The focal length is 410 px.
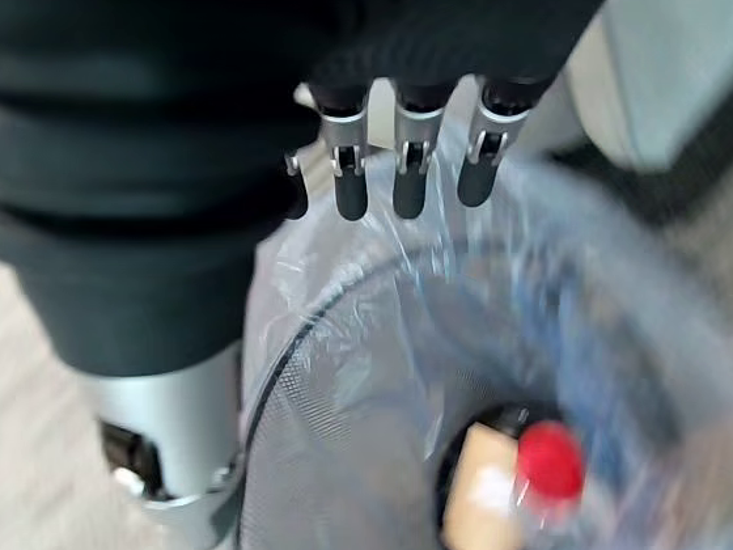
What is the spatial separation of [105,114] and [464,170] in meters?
0.126

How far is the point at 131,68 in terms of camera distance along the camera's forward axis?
0.195 ft

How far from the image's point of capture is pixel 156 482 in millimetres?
135

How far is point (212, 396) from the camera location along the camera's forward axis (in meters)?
0.123

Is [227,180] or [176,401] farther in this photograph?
[176,401]

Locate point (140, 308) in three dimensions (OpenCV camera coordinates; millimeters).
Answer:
(-50, 7, 87)

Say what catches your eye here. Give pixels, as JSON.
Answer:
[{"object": "small black mesh bin", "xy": [312, 457]}, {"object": "cup", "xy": [482, 511]}]

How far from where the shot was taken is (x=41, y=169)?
0.065m

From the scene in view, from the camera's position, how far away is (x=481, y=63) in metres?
0.067

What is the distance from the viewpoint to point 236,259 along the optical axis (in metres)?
0.097

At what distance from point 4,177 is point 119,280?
25mm

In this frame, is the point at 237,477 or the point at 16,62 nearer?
the point at 16,62

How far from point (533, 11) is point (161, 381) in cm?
11.0

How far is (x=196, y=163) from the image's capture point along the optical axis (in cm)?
6.9

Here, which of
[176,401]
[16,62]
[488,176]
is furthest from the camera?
[488,176]

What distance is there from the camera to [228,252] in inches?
3.67

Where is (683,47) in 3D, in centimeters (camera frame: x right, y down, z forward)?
(21.3, -15.3, 30.0)

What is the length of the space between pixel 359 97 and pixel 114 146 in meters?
0.067
